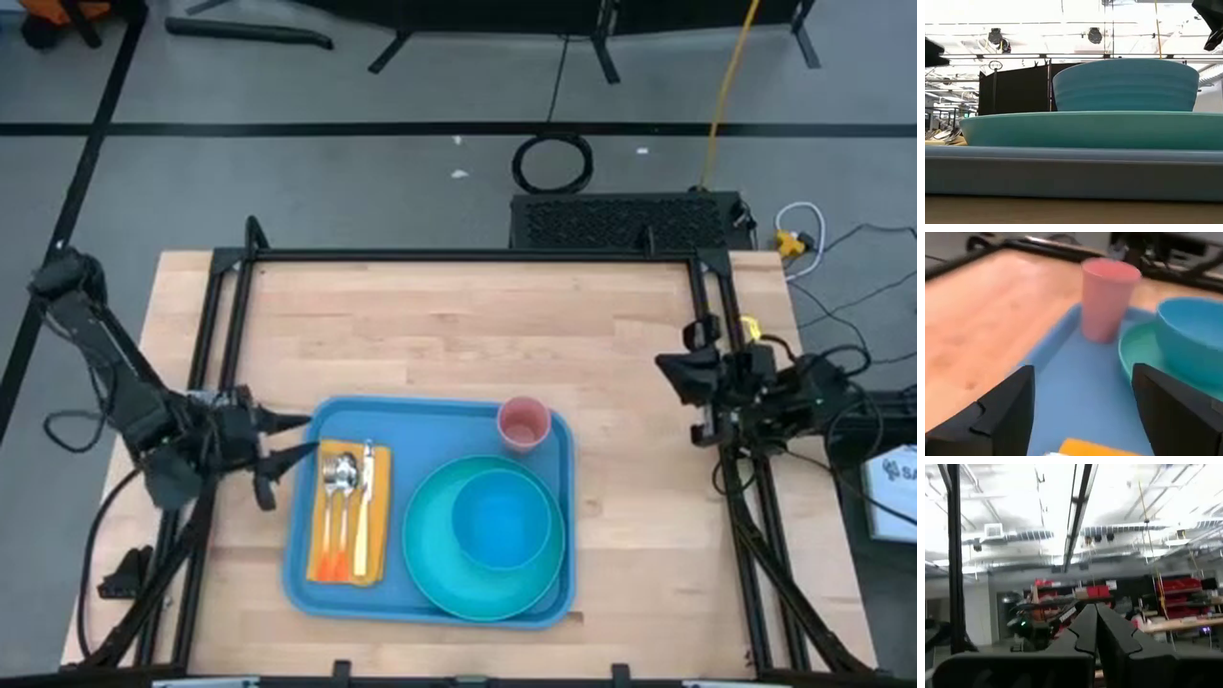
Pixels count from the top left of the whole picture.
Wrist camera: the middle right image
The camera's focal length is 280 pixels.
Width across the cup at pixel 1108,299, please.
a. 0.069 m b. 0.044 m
a
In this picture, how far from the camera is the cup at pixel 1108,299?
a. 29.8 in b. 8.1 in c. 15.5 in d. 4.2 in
c
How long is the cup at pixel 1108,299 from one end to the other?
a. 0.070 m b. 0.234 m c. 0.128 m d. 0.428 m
c
